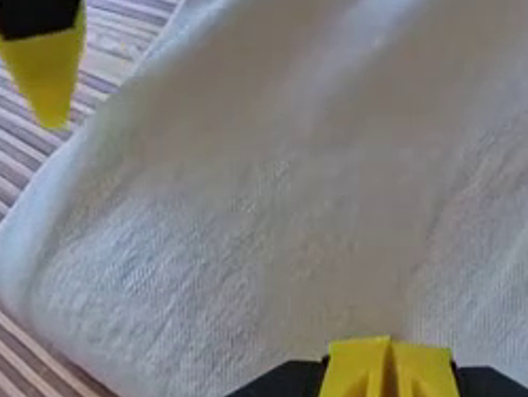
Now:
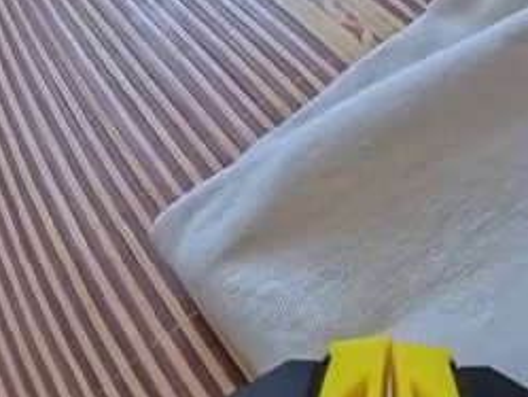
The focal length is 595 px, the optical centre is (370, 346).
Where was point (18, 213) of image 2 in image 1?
out of view
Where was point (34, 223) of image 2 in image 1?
out of view
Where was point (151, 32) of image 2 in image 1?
out of view
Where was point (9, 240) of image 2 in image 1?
out of view
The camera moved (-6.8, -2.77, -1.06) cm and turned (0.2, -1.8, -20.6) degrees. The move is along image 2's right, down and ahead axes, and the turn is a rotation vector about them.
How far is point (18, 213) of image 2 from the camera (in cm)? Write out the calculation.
Same point in image 1: out of view, so can't triangulate
Estimated depth ~ 38.5 cm
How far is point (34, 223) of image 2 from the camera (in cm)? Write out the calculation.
Same point in image 1: out of view, so can't triangulate
Estimated depth ~ 37.8 cm
